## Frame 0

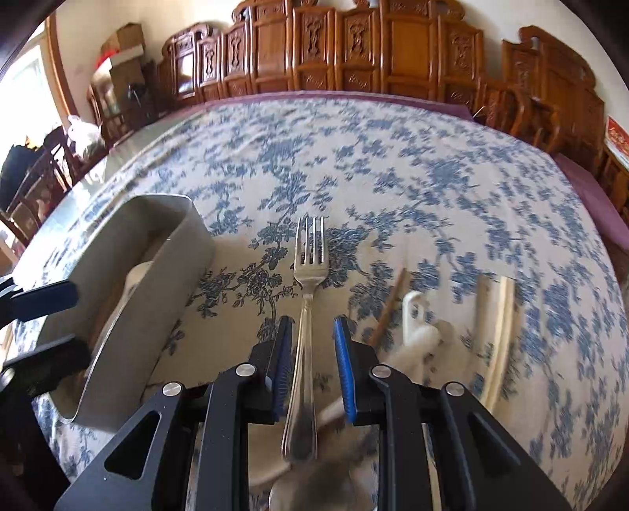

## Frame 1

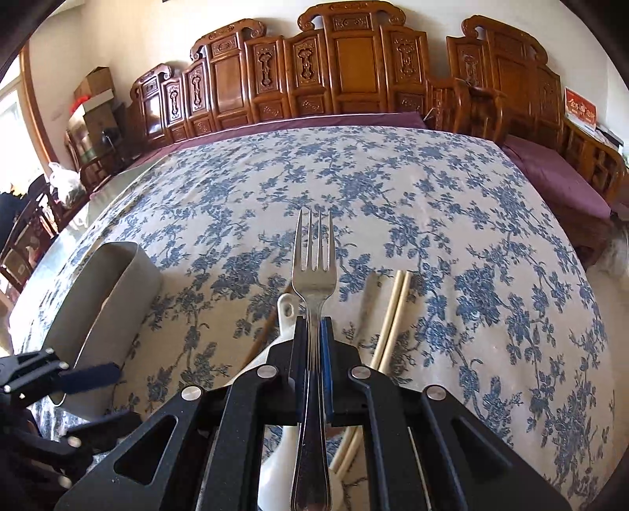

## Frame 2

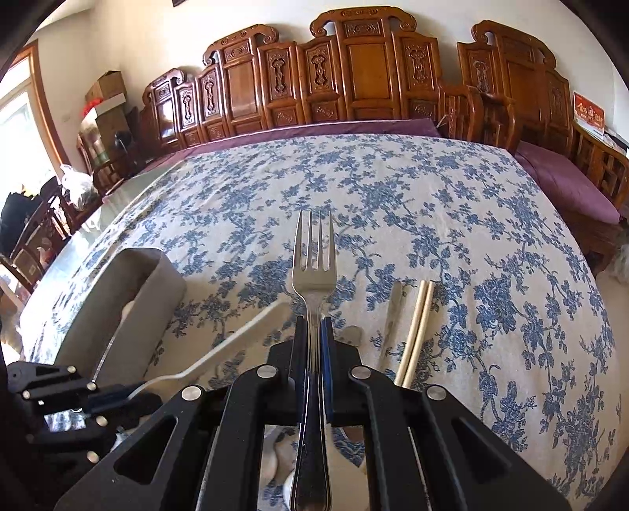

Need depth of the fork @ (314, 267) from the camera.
16.3 centimetres
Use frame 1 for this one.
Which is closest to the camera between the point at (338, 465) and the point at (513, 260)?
The point at (338, 465)
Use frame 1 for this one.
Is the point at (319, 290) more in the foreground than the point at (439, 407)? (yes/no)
No
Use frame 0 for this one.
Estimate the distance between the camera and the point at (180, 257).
16.3 centimetres
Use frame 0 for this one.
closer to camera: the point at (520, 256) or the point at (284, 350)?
The point at (284, 350)
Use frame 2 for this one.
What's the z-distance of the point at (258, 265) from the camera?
26.7 centimetres
